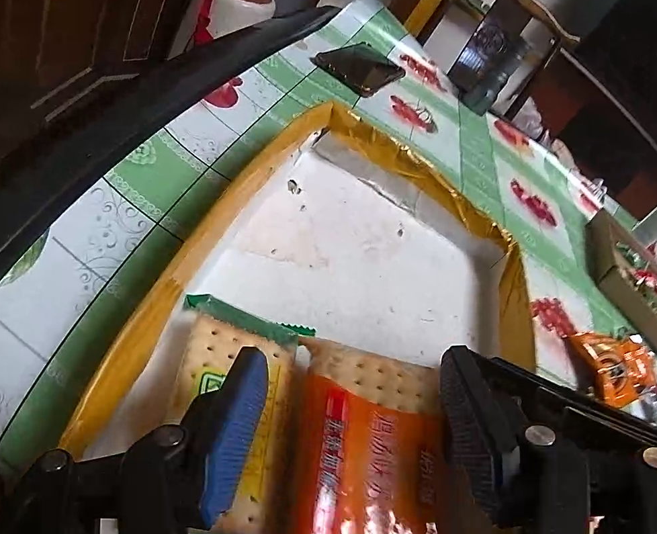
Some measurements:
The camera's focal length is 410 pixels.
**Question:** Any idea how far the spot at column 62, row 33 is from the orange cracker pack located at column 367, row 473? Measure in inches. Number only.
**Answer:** 49.7

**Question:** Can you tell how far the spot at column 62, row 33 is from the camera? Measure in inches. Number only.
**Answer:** 33.1

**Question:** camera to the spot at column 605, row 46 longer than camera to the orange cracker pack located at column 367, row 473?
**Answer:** Yes.

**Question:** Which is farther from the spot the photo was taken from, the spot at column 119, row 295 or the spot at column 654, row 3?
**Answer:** spot at column 654, row 3

